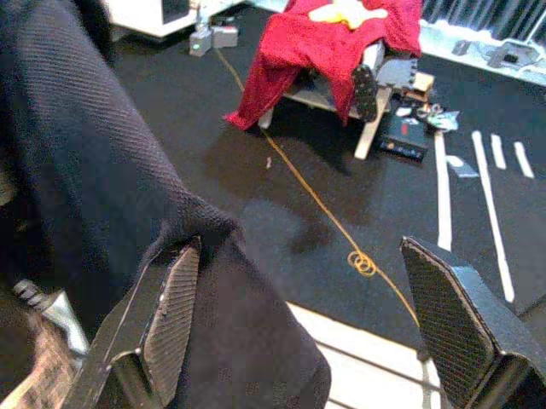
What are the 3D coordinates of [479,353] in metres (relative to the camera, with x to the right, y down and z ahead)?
(0.042, 0.030, 0.069)

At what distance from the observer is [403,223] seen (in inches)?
47.52

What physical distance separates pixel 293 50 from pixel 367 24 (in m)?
0.27

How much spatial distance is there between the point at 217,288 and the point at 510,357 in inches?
3.14

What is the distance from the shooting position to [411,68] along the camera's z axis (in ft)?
3.81

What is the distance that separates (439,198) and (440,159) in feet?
0.93

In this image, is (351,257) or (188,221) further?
(351,257)

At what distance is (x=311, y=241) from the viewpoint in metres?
1.09

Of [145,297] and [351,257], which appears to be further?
[351,257]

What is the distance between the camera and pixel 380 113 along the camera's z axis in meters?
1.28

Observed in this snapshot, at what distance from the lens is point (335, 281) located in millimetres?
1002

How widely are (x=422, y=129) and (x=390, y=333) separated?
3.357 feet

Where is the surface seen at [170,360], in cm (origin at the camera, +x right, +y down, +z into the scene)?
(-2.3, 3.5, 7.7)

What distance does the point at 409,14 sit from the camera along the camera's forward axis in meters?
1.35

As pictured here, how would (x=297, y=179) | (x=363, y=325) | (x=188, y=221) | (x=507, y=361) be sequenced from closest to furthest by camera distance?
(x=507, y=361) < (x=188, y=221) < (x=363, y=325) < (x=297, y=179)

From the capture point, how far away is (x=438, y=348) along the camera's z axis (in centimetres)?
8.8

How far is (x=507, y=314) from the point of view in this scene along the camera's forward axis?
0.237ft
